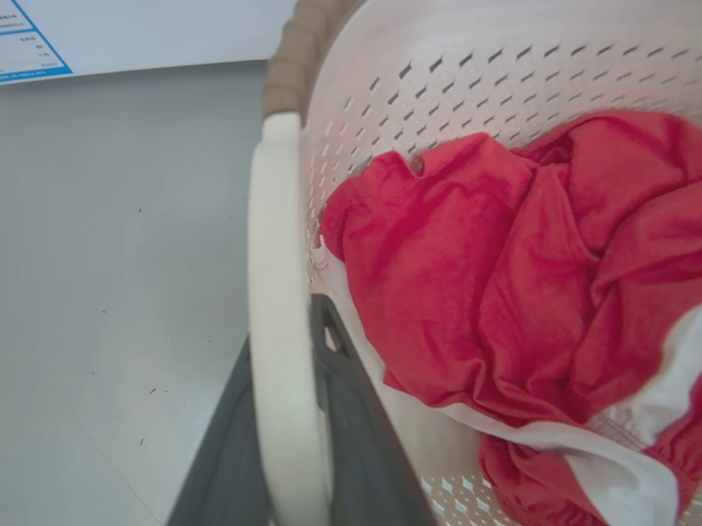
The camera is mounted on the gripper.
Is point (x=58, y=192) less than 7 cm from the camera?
no

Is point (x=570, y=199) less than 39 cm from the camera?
yes

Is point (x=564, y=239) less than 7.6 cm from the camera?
no

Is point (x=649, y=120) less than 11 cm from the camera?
no

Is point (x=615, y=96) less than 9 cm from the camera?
no

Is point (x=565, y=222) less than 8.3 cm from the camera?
no

